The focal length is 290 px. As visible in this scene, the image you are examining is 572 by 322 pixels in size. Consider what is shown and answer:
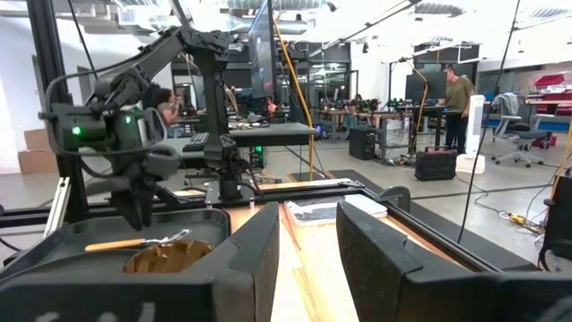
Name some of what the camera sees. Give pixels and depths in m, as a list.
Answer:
- person [460,94]: 4.195 m

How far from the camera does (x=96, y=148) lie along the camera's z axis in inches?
18.48

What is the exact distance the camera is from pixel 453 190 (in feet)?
11.408

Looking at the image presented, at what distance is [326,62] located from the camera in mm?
5481

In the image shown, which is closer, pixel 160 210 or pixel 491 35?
pixel 160 210

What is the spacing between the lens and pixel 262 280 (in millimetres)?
65

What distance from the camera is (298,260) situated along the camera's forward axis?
1.571ft

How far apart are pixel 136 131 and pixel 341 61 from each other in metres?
5.502

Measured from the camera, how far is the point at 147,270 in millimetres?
300

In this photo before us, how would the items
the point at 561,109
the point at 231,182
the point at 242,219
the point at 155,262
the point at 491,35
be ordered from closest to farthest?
the point at 155,262 < the point at 242,219 < the point at 231,182 < the point at 561,109 < the point at 491,35

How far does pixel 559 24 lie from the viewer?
476.1 cm

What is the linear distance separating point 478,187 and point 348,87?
291.1 cm

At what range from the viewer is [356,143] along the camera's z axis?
4869 mm

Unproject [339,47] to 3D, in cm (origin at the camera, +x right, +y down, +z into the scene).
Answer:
(104.2, -216.6, 544.7)

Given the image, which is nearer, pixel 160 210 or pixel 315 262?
pixel 315 262

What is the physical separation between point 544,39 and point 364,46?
3.024 m

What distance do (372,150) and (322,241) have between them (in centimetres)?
443.5

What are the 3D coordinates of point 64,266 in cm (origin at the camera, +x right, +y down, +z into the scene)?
(-33.4, 15.9, 43.6)
